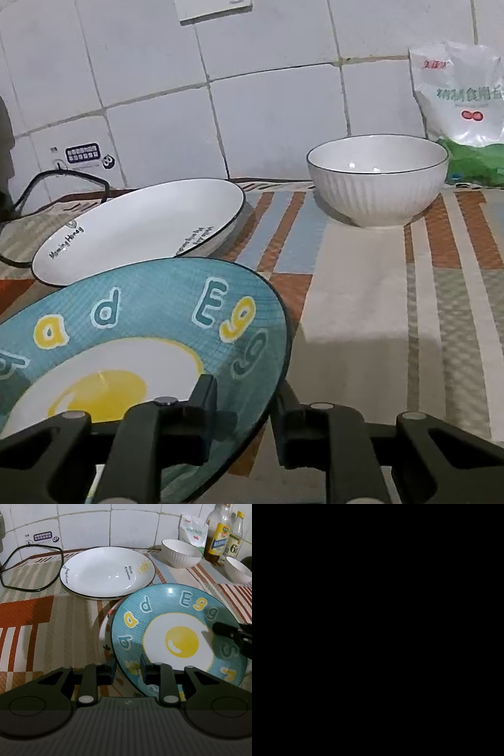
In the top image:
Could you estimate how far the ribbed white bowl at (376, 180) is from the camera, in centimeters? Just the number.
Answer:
29.1
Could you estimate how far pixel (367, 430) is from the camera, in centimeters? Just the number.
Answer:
8.1
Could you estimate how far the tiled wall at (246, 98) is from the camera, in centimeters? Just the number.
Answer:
46.2
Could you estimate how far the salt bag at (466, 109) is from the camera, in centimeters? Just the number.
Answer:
36.7
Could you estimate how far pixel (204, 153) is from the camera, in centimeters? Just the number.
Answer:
51.1
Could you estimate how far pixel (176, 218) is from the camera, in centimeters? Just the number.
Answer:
41.9
